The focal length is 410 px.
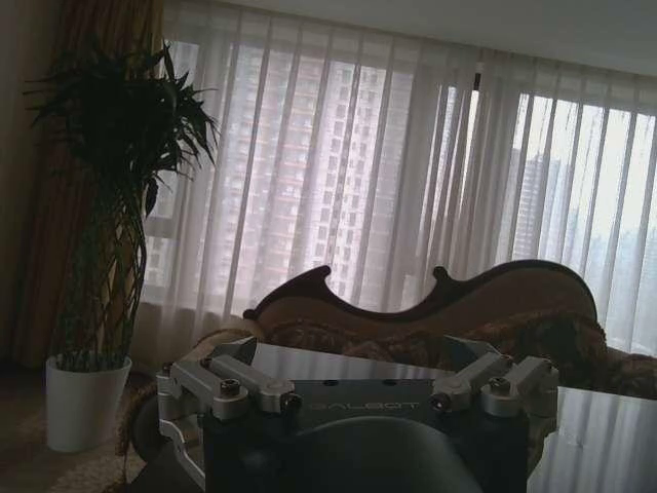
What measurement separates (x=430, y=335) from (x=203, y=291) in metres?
1.39

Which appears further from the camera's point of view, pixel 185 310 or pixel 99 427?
pixel 185 310

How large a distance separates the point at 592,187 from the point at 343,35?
1839 mm

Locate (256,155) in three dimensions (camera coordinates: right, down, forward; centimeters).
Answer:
(-45.3, -58.1, 244.9)

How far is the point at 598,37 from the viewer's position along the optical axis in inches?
80.71

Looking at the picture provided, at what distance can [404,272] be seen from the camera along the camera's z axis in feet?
8.20

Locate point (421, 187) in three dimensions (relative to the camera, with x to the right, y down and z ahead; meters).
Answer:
(0.558, -0.397, 2.504)

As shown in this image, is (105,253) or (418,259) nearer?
(105,253)

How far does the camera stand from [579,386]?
62.29 inches

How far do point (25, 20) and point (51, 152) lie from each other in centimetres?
64.7

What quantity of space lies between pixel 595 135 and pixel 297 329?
230.7cm

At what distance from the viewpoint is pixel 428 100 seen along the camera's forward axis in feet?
8.21

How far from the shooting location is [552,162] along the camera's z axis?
2.56 meters

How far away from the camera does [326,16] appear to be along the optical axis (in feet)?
7.50

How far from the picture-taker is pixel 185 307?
96.78 inches

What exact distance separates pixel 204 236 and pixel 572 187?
7.621 ft

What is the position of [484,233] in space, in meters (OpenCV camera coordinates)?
(0.957, -0.113, 2.533)

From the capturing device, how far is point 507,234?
100.12 inches

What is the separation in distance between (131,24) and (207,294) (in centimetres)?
160.2

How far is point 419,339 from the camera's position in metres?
1.72
